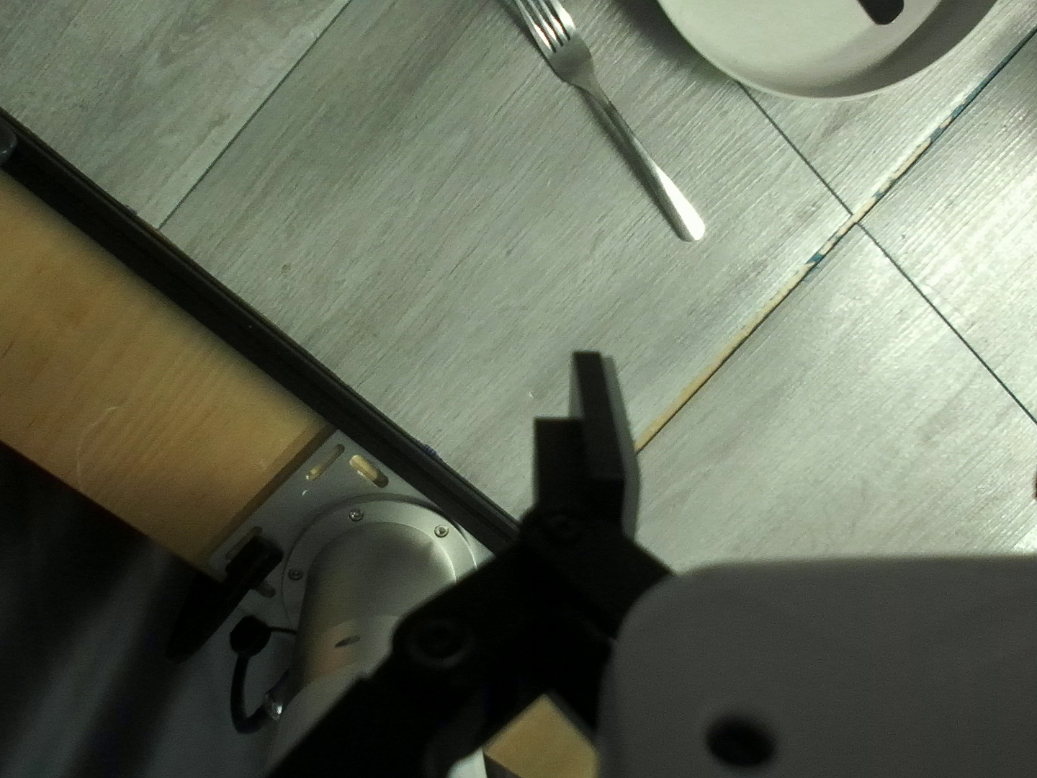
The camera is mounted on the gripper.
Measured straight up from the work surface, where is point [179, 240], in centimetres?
0.0 cm

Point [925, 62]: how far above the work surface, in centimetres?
2.0 cm

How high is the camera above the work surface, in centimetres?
47.1 cm

